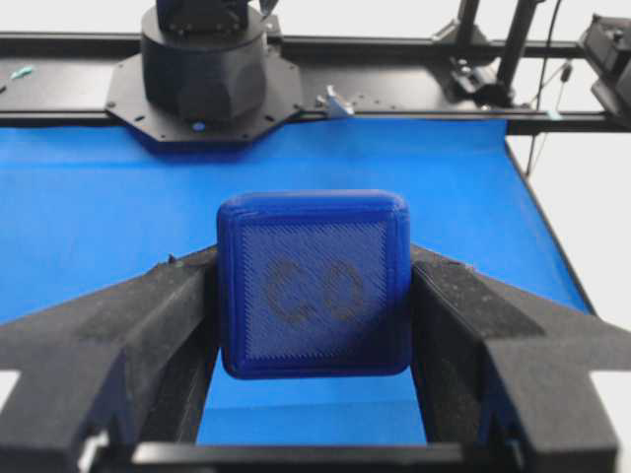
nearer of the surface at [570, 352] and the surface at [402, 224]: surface at [570, 352]
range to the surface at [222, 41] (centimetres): 57.8
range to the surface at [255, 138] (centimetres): 60.1
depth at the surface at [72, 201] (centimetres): 55.3
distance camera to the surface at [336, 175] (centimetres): 60.5
